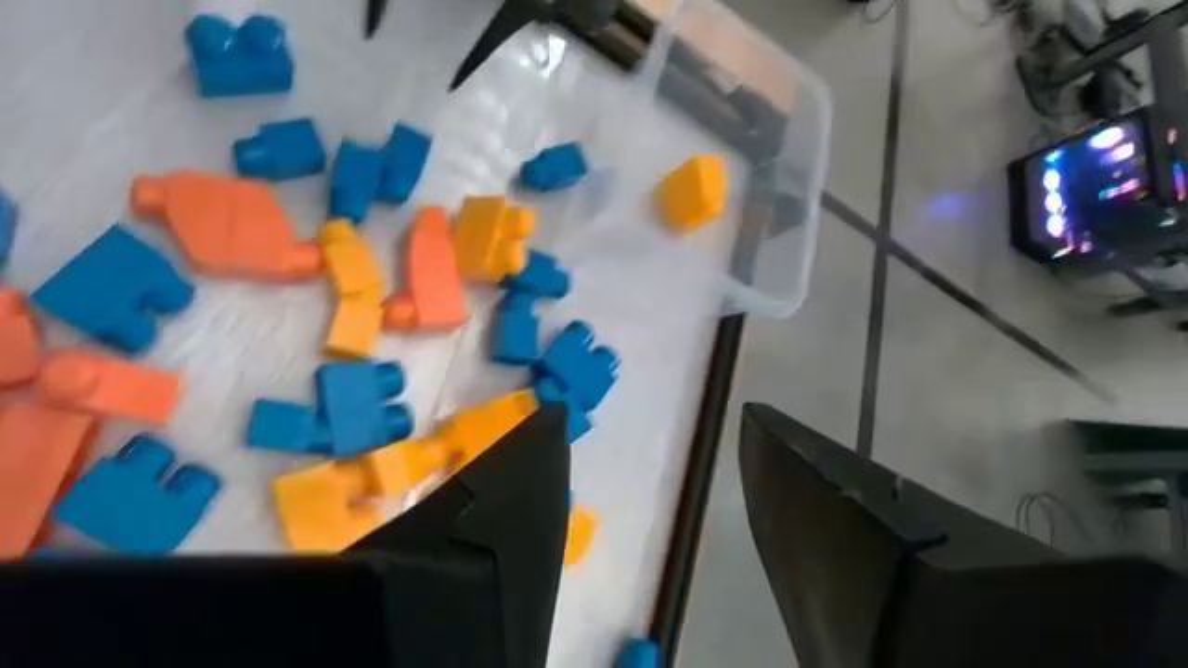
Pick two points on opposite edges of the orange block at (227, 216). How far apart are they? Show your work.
True size ~ 6.8 cm
Opposite edges: (219, 275), (234, 178)
Size in the image = sqrt((234 - 219)**2 + (275 - 178)**2) = 98 px
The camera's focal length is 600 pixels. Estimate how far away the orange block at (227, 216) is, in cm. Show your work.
Depth = focal length * true size / size in the image = 600 * 6.8 / 98 = 41.6 cm
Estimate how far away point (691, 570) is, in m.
0.540
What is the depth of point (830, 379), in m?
1.968
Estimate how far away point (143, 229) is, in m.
0.407
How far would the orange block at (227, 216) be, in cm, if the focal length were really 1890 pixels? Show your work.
Depth = focal length * true size / size in the image = 1890 * 6.8 / 98 = 131.1 cm
